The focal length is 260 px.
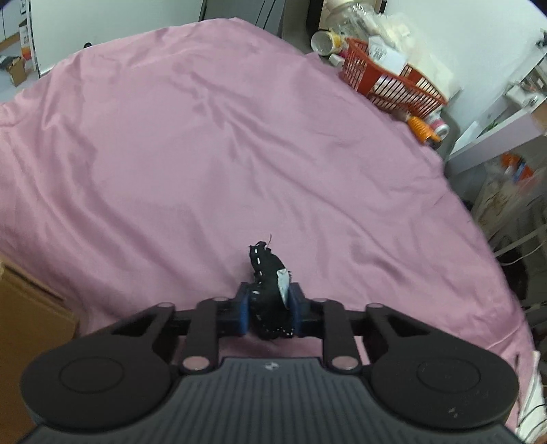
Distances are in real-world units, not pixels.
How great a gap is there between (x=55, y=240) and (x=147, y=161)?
0.098m

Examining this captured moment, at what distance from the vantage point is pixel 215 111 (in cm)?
22.8

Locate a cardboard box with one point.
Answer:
(30, 328)

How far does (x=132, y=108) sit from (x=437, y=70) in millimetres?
724

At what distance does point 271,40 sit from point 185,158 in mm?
297

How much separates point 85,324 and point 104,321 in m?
0.015

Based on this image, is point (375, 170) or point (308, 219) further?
point (375, 170)

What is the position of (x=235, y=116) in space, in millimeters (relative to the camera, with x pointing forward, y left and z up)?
(231, 35, 109)

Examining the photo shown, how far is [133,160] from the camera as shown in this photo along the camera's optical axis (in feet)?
0.596

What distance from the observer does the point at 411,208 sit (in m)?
0.246

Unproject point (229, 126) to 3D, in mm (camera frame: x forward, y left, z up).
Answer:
(225, 39, 96)

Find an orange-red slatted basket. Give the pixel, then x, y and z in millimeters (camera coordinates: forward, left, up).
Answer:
(393, 82), at (325, -196, 232)

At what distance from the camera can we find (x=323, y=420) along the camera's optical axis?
0.041 meters

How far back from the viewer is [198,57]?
0.261m

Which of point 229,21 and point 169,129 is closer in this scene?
point 169,129

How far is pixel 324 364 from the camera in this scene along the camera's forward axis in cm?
6.1

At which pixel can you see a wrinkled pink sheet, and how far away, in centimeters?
[204,154], 20.3 centimeters

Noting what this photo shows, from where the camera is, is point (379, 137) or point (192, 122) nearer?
point (192, 122)

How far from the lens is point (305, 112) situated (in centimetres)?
26.3

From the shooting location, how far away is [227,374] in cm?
5.6
